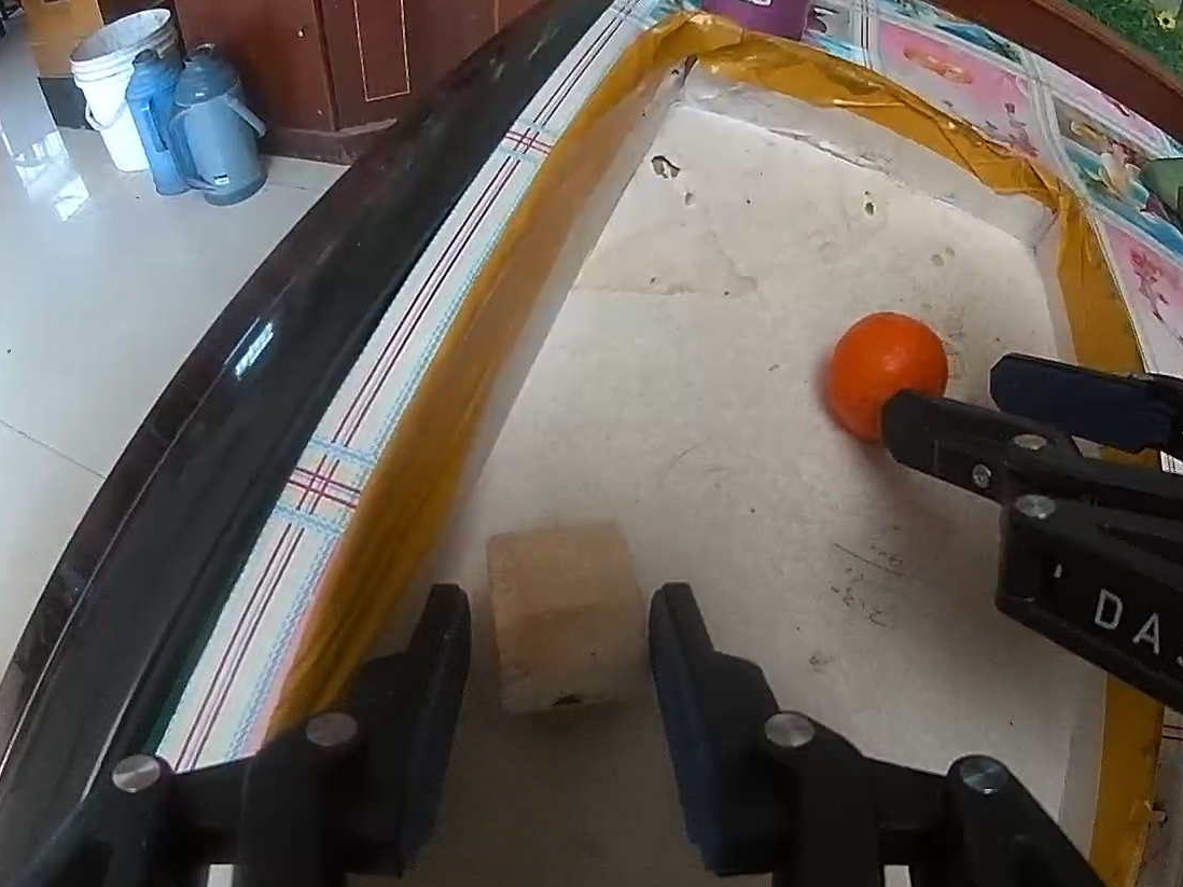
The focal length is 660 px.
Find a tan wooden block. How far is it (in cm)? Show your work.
Pixel: (562, 618)
Opposite edges: (492, 626), (646, 605)
Apparent span = √((646 − 492)² + (626 − 605)²) = 155 px
True span ≈ 2.7 cm
Depth = focal length × true span / apparent span = 660 × 2.7 / 155 = 11.5 cm
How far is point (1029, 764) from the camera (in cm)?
12.6
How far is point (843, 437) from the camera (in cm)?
17.6
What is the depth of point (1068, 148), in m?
0.32
